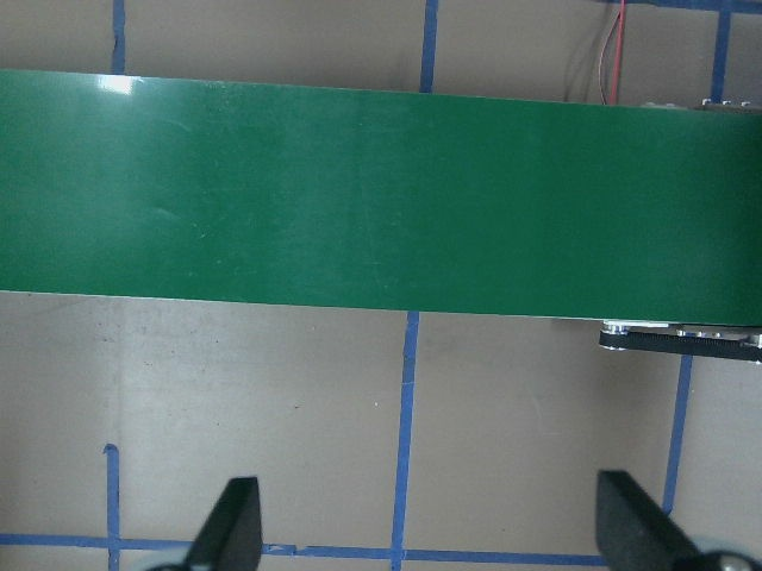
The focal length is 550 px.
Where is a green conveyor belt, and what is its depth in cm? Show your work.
Position in the image: (183, 189)
Edge pixels: (375, 307), (386, 93)
Apparent size = √((386 - 375)² + (307 - 93)²) = 214 px
Actual size ≈ 14.5 cm
Depth = focal length × actual size / apparent size = 550 × 14.5 / 214 = 37.3 cm
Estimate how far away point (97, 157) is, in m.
0.371
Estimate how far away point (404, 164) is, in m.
0.377
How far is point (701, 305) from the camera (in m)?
0.394
